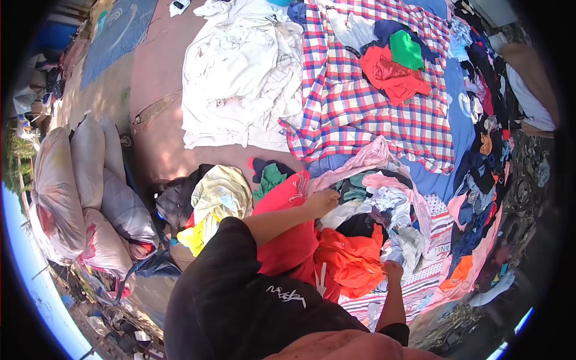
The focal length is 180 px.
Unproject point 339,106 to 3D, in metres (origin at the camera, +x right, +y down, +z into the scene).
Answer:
(0.331, -0.392, 1.034)

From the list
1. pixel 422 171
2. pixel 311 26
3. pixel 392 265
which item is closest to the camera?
pixel 392 265

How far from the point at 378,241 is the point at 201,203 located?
1.113 meters

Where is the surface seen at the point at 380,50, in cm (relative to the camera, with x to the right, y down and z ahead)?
(56.3, -70.7, 80.1)

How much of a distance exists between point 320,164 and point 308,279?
2.353ft

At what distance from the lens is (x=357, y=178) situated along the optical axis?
1.034 metres

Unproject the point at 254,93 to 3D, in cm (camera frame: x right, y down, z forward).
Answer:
(-17.3, -44.2, 97.9)

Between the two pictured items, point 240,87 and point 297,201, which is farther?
point 240,87

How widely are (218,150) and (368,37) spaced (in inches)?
50.28

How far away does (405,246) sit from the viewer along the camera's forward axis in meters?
0.934

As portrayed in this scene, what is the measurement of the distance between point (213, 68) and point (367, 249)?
1387mm

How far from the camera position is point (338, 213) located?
1.037 meters

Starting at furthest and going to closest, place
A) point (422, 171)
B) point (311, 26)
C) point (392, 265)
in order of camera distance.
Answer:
point (422, 171)
point (311, 26)
point (392, 265)

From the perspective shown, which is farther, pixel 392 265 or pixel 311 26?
pixel 311 26

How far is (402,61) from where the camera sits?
826 mm

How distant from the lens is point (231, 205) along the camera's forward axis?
1091mm

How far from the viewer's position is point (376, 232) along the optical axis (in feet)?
3.236

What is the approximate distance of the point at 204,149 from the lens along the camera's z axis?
1.206m

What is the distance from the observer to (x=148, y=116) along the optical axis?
1.188 meters

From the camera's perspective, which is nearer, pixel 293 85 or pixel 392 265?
pixel 392 265

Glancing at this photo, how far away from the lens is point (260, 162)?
114.8 cm

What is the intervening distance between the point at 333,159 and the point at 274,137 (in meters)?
0.393

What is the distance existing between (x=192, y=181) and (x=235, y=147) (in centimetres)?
37.9
